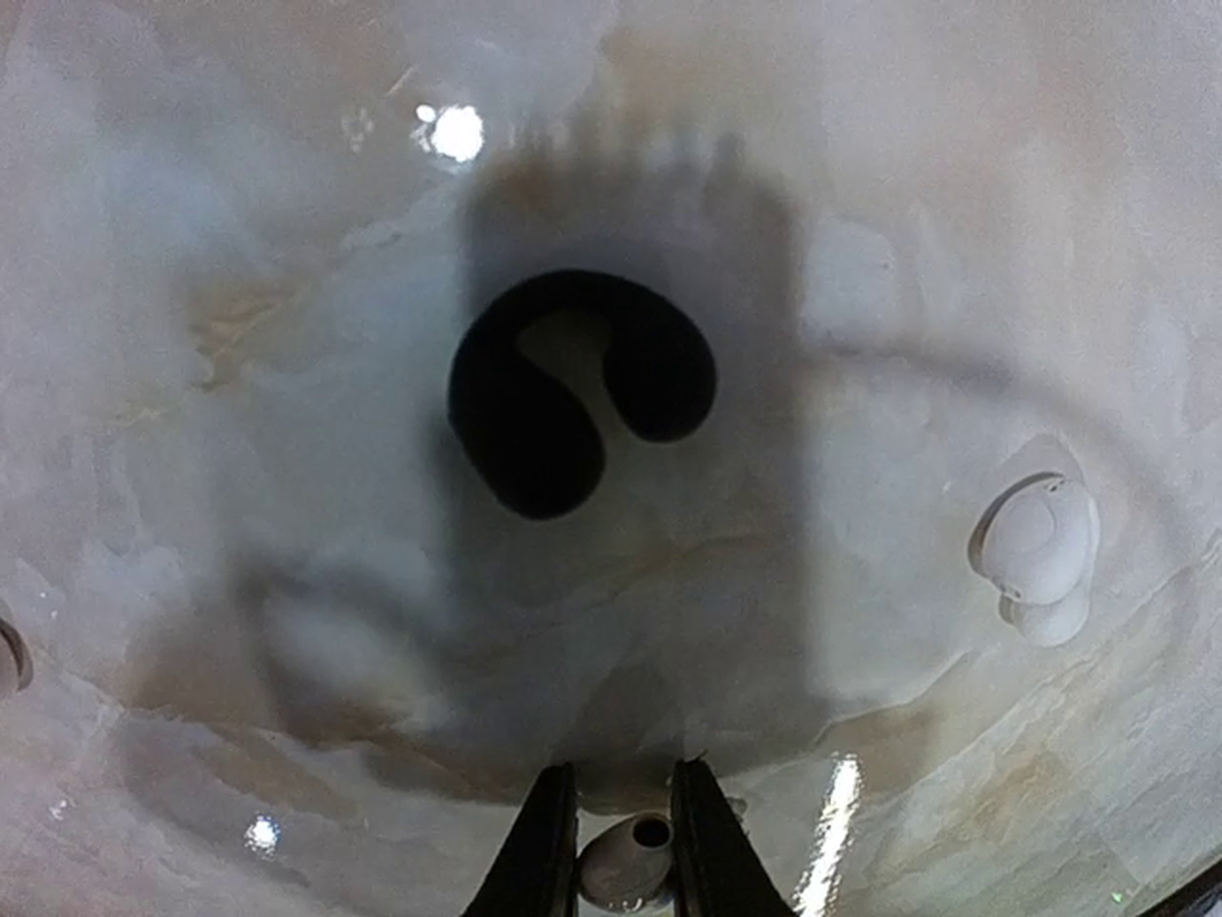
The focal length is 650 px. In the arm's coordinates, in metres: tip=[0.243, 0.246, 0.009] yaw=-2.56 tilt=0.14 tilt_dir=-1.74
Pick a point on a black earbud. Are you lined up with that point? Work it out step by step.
Black earbud: pixel (524, 428)
Spot straight below the gripper: (621, 791)
Offset right in the picture ≈ -0.010 m
Offset up in the picture ≈ 0.062 m
Picture right, in the arm's axes = (cos(yaw), sin(yaw)) = (cos(-2.56), sin(-2.56)) = (-0.836, -0.549)
Picture up, in the arm's axes = (-sin(yaw), cos(yaw)) = (0.549, -0.836)
Move = offset right · picture right + offset up · picture up = -0.010 · (-0.836, -0.549) + 0.062 · (0.549, -0.836) = (0.042, -0.046) m
Target = tip + move = (0.243, 0.246) + (0.042, -0.046) = (0.285, 0.200) m
Distance to move = √(0.042² + (-0.046)²) = 0.062 m
Lined up (within 0.02 m)? 0.062 ≥ 0.02, so no
